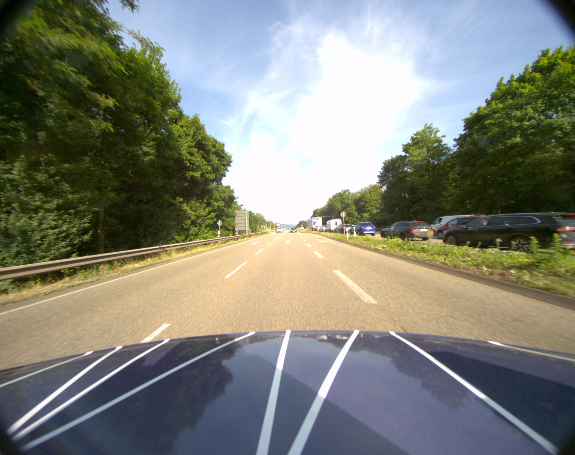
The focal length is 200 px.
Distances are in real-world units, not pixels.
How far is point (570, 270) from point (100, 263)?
13403 millimetres

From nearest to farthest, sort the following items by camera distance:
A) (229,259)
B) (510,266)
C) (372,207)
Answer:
(510,266), (229,259), (372,207)

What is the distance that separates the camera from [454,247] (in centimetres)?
898

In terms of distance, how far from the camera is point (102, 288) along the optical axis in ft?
19.9

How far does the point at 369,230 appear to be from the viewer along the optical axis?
70.7 ft

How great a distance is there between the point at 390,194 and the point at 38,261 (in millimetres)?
43478

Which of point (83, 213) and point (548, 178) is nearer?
point (83, 213)

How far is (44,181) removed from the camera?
252 inches

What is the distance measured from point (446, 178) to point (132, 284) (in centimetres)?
3897

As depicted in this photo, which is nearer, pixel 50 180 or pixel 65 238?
pixel 50 180

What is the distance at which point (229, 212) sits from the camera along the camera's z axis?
107 ft

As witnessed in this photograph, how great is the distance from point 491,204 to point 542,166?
26.0 feet

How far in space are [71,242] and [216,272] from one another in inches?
229

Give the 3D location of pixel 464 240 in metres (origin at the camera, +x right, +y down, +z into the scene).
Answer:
(7.98, 0.49, 9.16)

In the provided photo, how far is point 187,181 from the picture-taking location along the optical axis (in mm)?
18119

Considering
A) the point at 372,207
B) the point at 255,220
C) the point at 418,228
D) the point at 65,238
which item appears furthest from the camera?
the point at 372,207

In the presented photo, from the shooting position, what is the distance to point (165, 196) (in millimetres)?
15510

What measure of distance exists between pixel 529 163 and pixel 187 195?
3032 cm

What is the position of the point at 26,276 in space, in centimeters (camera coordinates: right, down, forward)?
(-685, 121, 527)

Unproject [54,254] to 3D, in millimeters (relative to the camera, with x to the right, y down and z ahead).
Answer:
(-8618, 912, 7430)

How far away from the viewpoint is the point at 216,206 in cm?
2261

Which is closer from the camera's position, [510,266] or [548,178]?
[510,266]

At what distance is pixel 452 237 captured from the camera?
980 centimetres
